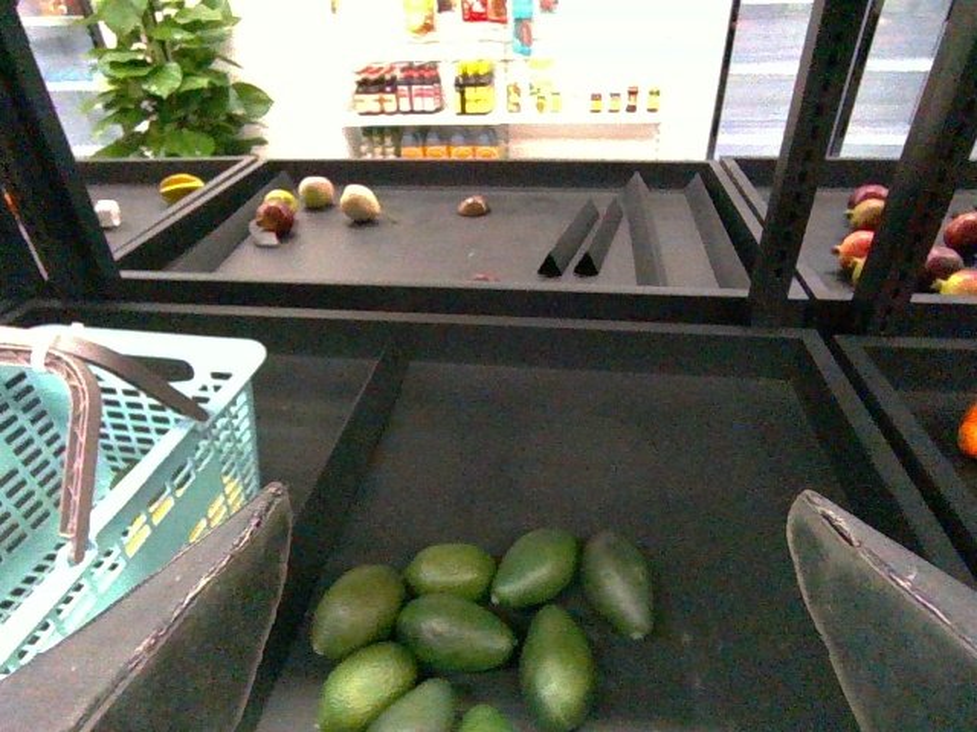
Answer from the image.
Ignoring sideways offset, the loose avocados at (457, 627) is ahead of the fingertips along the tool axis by 24.4cm.
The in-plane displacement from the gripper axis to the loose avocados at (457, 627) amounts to 3.4cm to the left and 35.2cm down.
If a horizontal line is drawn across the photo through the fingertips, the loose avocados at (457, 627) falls below it.
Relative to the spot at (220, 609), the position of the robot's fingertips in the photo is higher.
